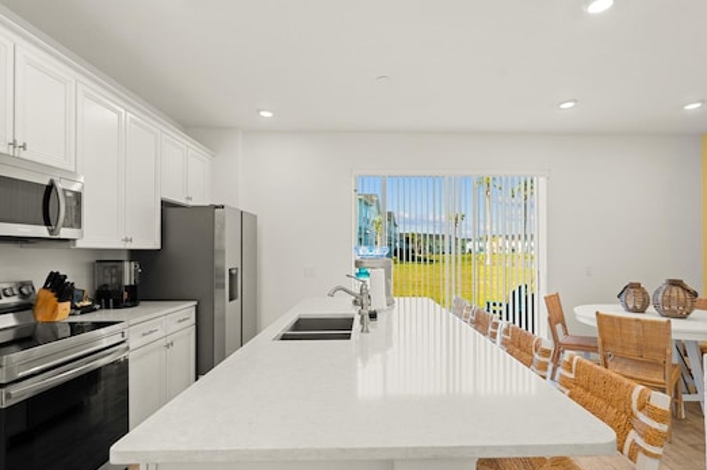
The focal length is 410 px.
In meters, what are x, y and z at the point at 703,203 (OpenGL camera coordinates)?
(4.03, 0.36, -4.55)

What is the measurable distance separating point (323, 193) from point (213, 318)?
1.88m

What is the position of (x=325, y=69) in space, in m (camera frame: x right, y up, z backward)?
(-0.19, 1.19, -3.05)

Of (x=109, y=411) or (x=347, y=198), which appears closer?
(x=109, y=411)

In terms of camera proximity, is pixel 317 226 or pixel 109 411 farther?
pixel 317 226

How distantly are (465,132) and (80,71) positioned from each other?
354 centimetres

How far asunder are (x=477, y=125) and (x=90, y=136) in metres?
3.43

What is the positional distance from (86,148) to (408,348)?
229 centimetres

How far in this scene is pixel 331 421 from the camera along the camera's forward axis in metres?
0.89

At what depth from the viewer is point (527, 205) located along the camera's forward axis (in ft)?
16.0

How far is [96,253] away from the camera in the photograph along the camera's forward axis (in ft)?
10.8

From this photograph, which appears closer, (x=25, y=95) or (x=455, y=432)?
(x=455, y=432)

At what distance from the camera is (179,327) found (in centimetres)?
314

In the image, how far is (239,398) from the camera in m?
1.05

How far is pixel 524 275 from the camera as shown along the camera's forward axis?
484 cm

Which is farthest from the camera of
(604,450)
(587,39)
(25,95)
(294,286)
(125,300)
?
(294,286)

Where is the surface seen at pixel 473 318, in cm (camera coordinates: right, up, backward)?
(72, -50, -243)

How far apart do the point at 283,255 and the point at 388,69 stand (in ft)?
7.87

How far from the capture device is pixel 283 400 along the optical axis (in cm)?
104

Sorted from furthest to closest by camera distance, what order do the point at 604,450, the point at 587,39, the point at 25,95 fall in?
the point at 587,39 → the point at 25,95 → the point at 604,450

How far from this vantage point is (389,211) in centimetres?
489

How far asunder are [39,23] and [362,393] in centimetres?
287

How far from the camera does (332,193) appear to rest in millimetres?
4680
